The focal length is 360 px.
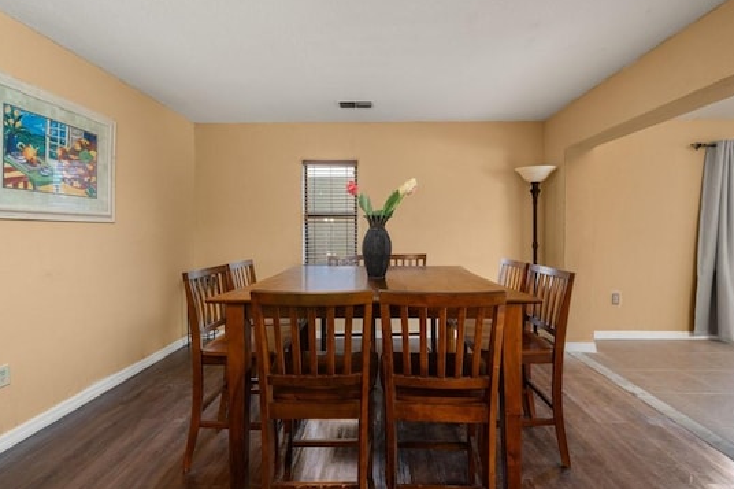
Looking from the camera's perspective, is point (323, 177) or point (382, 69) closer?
point (382, 69)

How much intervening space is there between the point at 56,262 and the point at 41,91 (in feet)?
3.49

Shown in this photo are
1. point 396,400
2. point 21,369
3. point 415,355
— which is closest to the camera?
point 396,400

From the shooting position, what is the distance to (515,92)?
9.90 feet

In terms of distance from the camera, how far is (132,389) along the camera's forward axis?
2867 mm

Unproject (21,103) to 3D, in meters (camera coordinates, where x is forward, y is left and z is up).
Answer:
(2.12, 1.97, 0.82)

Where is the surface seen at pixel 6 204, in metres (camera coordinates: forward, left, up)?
(2.06, 1.98, 0.23)

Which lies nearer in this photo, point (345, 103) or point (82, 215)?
point (82, 215)

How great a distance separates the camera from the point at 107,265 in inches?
113

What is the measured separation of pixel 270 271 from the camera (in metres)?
4.15

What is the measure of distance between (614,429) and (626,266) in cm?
234

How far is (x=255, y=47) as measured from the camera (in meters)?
2.31

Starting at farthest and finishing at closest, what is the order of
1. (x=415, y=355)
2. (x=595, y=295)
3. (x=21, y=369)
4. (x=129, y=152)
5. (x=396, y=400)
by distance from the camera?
(x=595, y=295)
(x=129, y=152)
(x=21, y=369)
(x=415, y=355)
(x=396, y=400)

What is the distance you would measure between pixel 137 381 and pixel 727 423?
13.7 feet

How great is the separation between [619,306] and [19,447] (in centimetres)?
507

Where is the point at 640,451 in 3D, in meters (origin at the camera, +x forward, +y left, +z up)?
(1.96, -1.50, -1.12)

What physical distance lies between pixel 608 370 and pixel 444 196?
7.29 feet

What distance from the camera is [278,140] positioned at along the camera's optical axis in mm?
4033

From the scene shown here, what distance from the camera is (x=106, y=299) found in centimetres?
286

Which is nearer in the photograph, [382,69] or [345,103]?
[382,69]

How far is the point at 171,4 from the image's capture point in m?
1.87

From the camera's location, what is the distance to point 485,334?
2074mm

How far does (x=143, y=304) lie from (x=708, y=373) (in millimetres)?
4884
